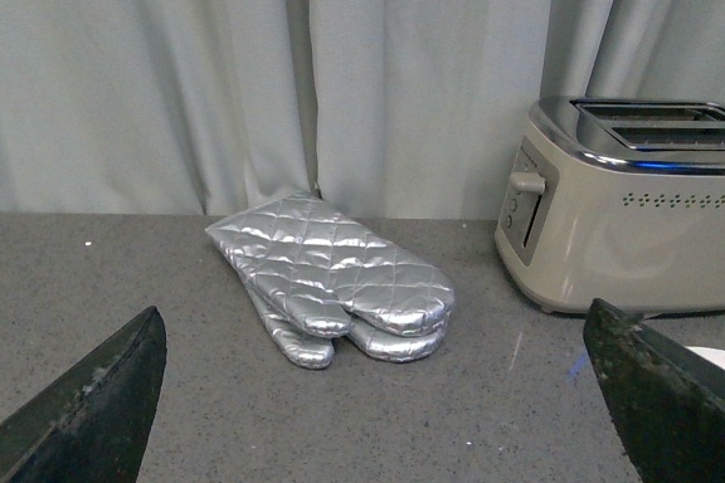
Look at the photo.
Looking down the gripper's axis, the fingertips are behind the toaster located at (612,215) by 0.307 metres.
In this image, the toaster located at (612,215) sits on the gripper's right.
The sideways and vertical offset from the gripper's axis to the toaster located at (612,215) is 0.247 metres right and 0.146 metres down.
